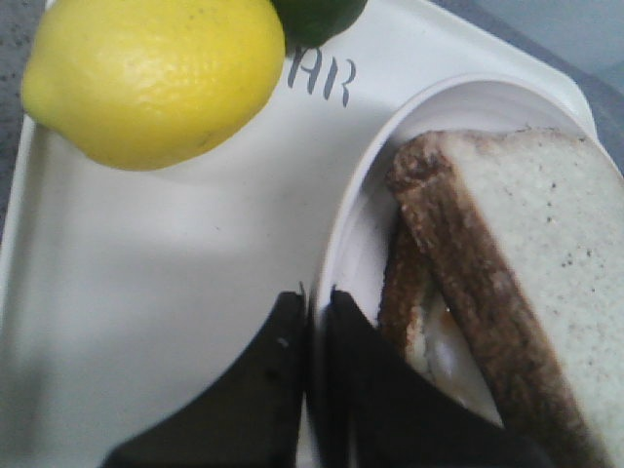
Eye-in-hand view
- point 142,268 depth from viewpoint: 15.7 cm.
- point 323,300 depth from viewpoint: 11.1 cm.
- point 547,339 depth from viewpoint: 12.2 cm.
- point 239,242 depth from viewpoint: 17.9 cm.
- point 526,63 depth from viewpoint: 33.1 cm.
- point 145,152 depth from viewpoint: 13.2 cm.
